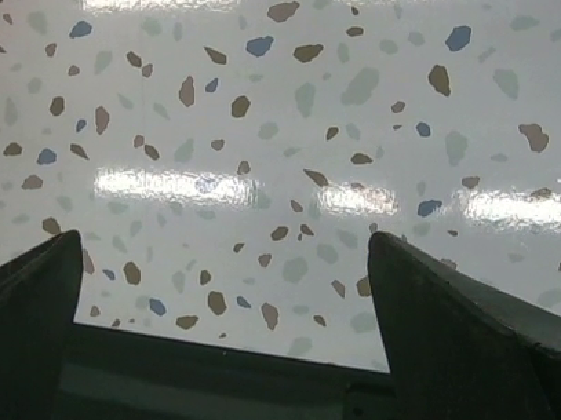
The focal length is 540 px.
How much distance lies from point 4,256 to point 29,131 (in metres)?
0.11

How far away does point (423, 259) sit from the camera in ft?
0.40

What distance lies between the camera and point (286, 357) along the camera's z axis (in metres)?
0.40

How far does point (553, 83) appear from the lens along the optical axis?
31.9 cm

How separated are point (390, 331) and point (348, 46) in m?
0.24

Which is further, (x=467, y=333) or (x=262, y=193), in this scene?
(x=262, y=193)

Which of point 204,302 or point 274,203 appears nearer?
point 274,203

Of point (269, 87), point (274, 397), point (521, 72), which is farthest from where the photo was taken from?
point (274, 397)

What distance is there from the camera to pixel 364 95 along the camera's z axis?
13.52 inches

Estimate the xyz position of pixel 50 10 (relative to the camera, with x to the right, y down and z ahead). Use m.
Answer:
(-0.169, -0.147, 0.377)

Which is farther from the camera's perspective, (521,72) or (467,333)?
(521,72)

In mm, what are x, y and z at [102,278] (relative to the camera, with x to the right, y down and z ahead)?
(-141, 55, 423)

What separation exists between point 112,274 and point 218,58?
0.19 metres

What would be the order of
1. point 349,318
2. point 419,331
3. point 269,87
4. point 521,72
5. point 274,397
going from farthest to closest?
point 274,397 > point 349,318 > point 269,87 > point 521,72 > point 419,331

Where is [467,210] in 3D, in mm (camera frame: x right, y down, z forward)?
(115, 0, 347)

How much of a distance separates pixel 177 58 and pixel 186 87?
0.069 feet

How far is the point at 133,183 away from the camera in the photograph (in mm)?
396

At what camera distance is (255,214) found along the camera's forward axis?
14.96 inches

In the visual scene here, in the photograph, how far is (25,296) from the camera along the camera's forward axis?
0.10 metres

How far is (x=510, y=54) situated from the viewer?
32.0 centimetres

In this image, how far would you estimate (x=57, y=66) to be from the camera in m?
0.39

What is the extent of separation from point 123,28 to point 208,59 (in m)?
0.07

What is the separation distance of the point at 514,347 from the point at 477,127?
10.97 inches
